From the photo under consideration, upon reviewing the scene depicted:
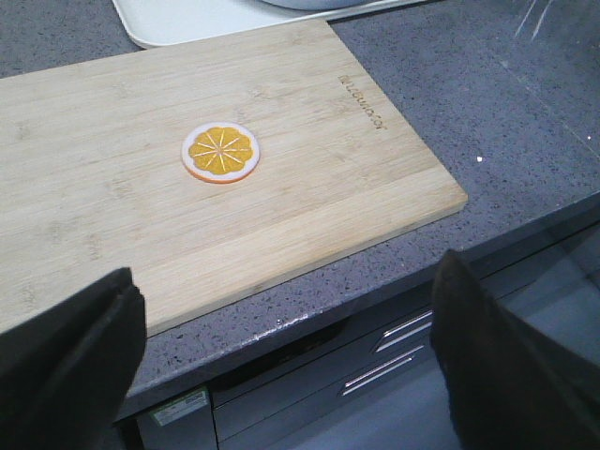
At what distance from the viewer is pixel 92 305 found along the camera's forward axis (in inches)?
3.27

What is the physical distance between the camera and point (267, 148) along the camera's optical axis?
353mm

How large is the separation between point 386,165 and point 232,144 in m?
0.119

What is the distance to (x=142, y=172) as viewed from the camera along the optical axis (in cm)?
32.6

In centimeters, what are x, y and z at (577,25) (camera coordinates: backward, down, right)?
(-51.2, -19.7, 30.5)

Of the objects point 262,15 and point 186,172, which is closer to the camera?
point 186,172

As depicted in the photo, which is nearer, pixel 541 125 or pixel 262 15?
pixel 541 125

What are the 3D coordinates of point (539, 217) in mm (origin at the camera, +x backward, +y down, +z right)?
(-359, 10, 185)

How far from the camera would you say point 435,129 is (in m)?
0.400

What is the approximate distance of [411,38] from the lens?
47.0 cm

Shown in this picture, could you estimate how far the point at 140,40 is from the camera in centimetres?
40.8

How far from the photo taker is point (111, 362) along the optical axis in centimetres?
8.9

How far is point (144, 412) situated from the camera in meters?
0.347

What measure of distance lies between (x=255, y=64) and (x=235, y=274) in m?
0.205

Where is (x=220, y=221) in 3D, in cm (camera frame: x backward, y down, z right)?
(-31.1, 1.2, -5.4)

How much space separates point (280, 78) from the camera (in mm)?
402

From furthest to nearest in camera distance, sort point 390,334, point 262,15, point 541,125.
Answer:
point 390,334, point 262,15, point 541,125

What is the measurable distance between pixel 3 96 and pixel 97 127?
7.7cm

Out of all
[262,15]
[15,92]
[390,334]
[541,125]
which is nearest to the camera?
[15,92]

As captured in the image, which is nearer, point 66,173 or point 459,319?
point 459,319

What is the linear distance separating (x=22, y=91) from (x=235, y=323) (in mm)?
244

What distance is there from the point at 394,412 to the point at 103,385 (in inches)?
43.42

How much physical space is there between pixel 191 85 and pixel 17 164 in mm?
141
